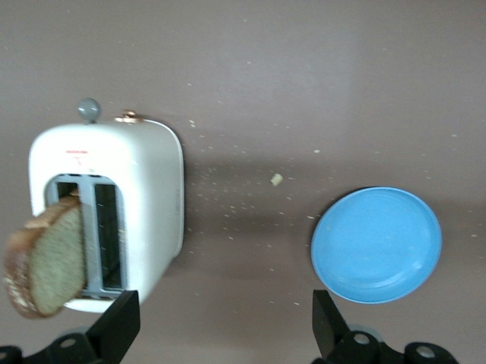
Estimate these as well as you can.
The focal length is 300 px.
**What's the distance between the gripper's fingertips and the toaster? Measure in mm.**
199 mm.

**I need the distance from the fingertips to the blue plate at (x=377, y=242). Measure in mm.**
384 mm.

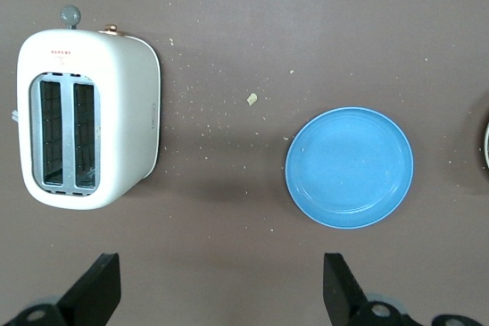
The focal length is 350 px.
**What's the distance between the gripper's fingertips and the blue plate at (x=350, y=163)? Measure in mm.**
431 mm.

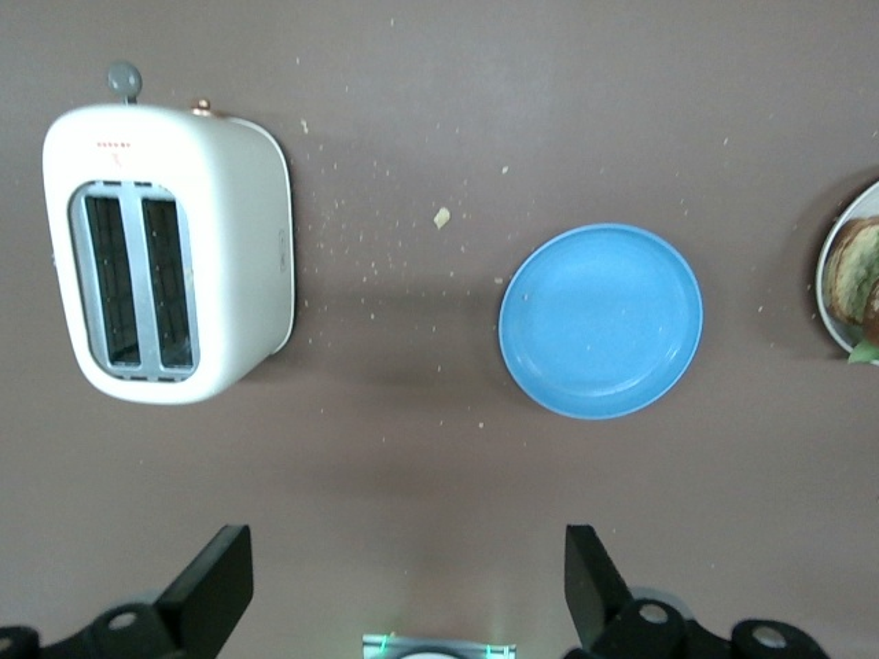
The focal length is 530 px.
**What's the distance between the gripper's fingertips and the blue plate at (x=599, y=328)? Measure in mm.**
418 mm.

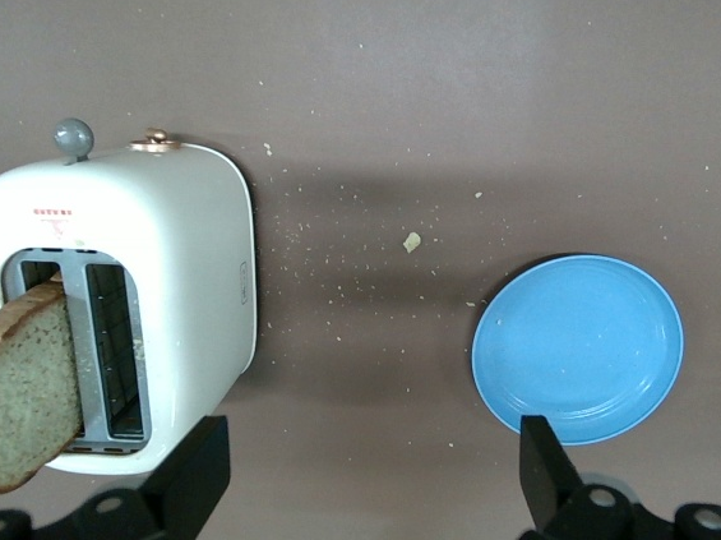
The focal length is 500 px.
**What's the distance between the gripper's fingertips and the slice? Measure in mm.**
265 mm.

